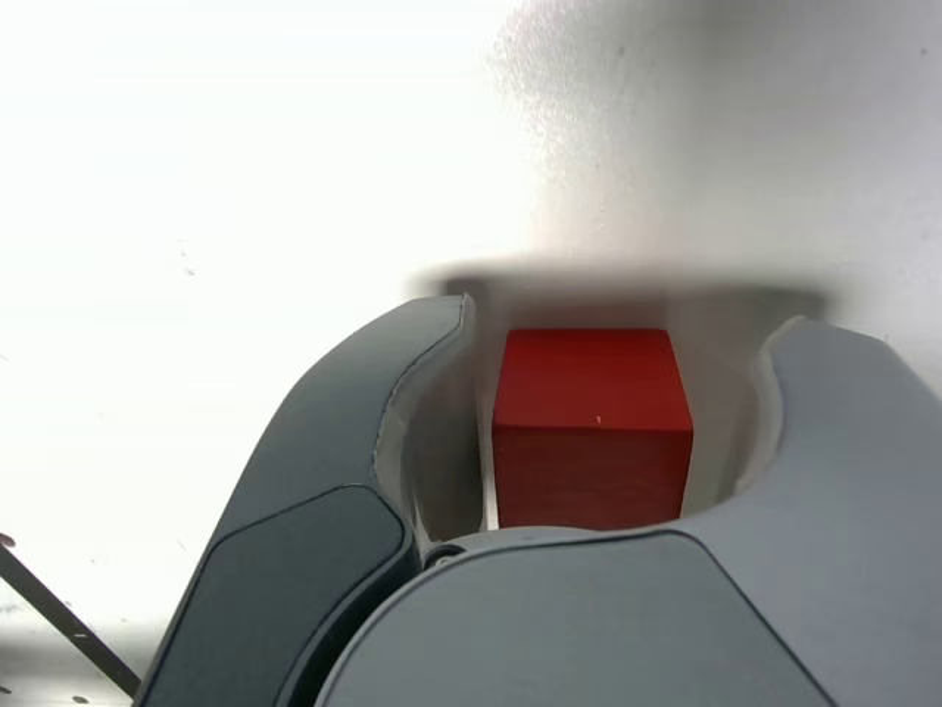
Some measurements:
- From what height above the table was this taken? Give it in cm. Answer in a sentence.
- The lens's height over the table is 13.0 cm.
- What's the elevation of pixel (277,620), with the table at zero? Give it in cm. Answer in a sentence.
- Relative to the table, the height of pixel (277,620) is 9.8 cm.
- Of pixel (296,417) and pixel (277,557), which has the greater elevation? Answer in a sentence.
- The one that's higher is pixel (277,557).
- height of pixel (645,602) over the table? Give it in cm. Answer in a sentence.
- Measured up from the table, pixel (645,602) is at 9.5 cm.
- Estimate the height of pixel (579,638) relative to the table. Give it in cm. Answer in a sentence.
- Relative to the table, the height of pixel (579,638) is 9.9 cm.
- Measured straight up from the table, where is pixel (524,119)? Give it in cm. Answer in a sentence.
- Relative to the table, the height of pixel (524,119) is 0.0 cm.
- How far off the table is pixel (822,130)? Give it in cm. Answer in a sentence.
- Relative to the table, the height of pixel (822,130) is 0.0 cm.
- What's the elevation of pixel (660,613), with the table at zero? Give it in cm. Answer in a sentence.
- Pixel (660,613) is 9.6 cm above the table.
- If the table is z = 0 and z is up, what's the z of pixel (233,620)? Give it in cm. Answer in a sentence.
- Measured up from the table, pixel (233,620) is at 9.8 cm.
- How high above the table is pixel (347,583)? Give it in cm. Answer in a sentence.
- Pixel (347,583) is 9.3 cm above the table.
